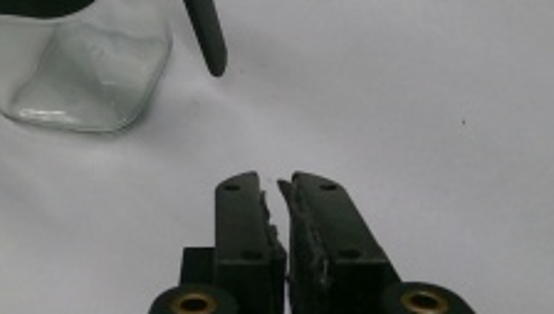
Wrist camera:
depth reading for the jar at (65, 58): 24.8 centimeters.
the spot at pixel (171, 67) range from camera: 25.5 centimeters.
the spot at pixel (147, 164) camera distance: 22.1 centimeters.
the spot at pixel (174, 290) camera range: 7.2 centimeters.
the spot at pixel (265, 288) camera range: 7.7 centimeters.
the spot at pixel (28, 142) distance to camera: 22.9 centimeters.
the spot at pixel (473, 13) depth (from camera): 27.4 centimeters.
